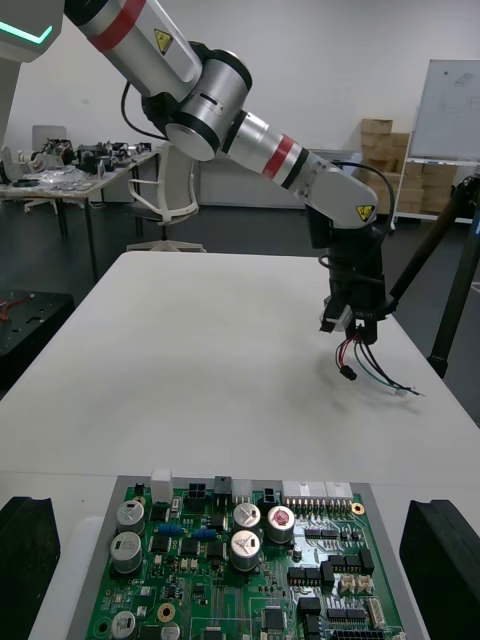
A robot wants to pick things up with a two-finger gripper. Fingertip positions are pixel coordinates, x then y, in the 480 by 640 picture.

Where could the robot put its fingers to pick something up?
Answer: [[85, 567], [168, 547]]

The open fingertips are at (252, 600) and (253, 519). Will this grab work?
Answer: No

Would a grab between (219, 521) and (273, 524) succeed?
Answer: No

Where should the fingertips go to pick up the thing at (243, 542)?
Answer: [[211, 552], [276, 559]]

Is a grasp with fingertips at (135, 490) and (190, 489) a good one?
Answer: Yes

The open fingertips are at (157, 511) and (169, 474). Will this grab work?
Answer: Yes

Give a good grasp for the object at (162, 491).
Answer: [[137, 491], [187, 492]]

